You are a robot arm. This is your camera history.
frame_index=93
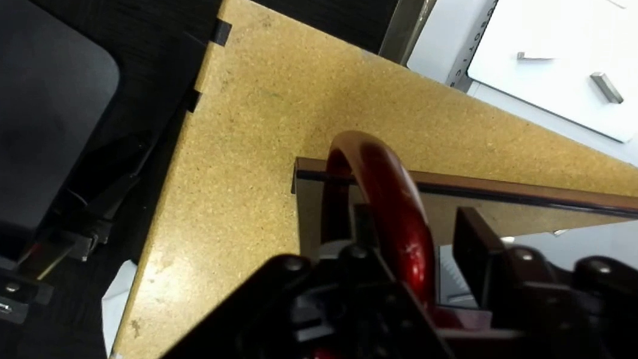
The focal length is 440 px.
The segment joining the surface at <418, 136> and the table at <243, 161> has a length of one hundred sixty-two millimetres.
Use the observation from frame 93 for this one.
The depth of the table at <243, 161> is three hundred ninety-nine millimetres.
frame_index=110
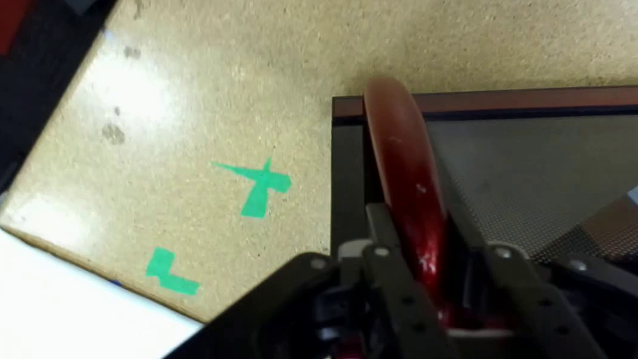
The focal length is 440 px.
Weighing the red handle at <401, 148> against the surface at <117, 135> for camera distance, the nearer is the red handle at <401, 148>.
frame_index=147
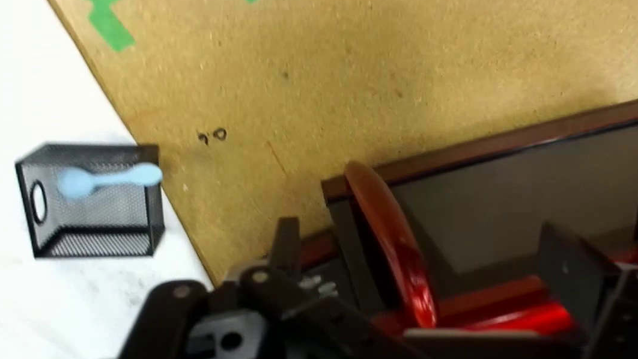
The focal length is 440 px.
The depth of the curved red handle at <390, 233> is three hundred three millimetres.
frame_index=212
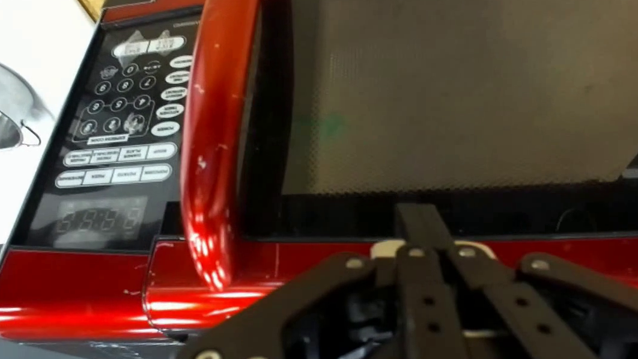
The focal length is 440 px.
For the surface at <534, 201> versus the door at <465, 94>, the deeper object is the door at <465, 94>.
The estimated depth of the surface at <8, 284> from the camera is two hundred twenty-four millimetres.
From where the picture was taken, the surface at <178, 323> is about one hundred eighty-nine millimetres away.
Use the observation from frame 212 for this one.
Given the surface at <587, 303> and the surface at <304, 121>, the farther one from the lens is the surface at <304, 121>.
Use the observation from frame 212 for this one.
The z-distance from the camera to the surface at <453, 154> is one hundred ninety-five millimetres.
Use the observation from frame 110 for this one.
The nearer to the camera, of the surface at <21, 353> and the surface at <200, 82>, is the surface at <200, 82>.
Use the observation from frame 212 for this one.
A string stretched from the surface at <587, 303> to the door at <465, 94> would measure one hundred twenty-four millimetres.
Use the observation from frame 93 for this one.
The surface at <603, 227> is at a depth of three hundred forty-one millimetres.
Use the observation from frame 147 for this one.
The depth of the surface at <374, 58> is four hundred sixty-two millimetres.
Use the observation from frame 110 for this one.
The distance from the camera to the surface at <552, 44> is three hundred sixty-two millimetres.
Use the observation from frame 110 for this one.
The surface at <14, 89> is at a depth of one thousand two hundred nineteen millimetres.
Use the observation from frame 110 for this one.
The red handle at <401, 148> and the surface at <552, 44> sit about two hundred seventy-six millimetres from each other.
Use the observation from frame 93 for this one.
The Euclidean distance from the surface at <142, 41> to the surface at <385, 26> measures six hundred millimetres.
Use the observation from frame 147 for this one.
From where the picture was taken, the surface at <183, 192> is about four hundred ninety-one millimetres away.
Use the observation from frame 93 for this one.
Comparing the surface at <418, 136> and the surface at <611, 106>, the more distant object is the surface at <611, 106>.
